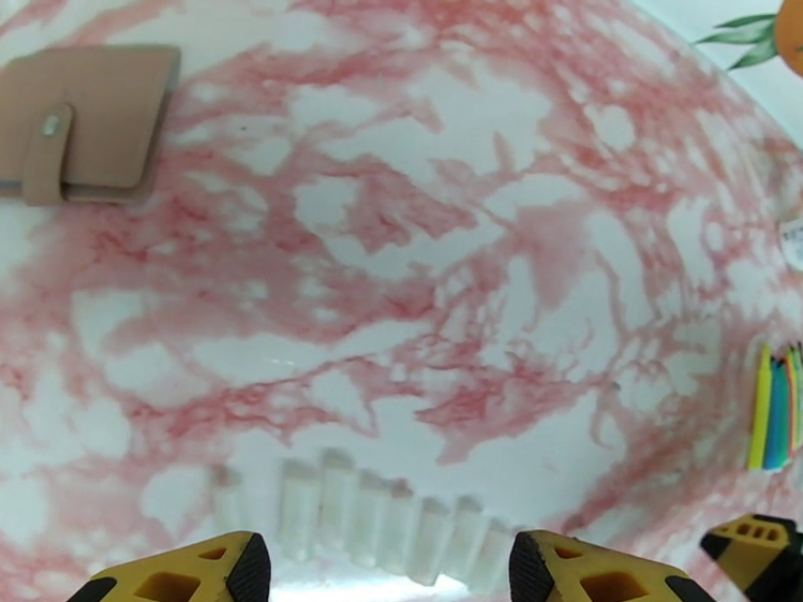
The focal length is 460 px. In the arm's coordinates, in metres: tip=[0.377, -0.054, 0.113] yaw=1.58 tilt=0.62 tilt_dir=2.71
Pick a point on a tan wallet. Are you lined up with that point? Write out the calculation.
Tan wallet: pixel (78, 123)
Spot straight below the gripper: (322, 460)
Offset right in the image ≈ -0.121 m
Offset up in the image ≈ 0.142 m
Image right, in the arm's axes = (cos(yaw), sin(yaw)) = (cos(1.58), sin(1.58)) = (-0.009, 1.000)
Image up, in the arm's axes = (-sin(yaw), cos(yaw)) = (-1.000, -0.009)
Move = offset right × image right + offset up × image up = -0.121 × (-0.009, 1.000) + 0.142 × (-1.000, -0.009) = (-0.141, -0.122) m
Goal = tip + move = (0.377, -0.054) + (-0.141, -0.122) = (0.236, -0.176) m
Distance to move = √((-0.141)² + (-0.122)²) = 0.186 m
Lined up (within 0.02 m)? 0.186 ≥ 0.02, so no
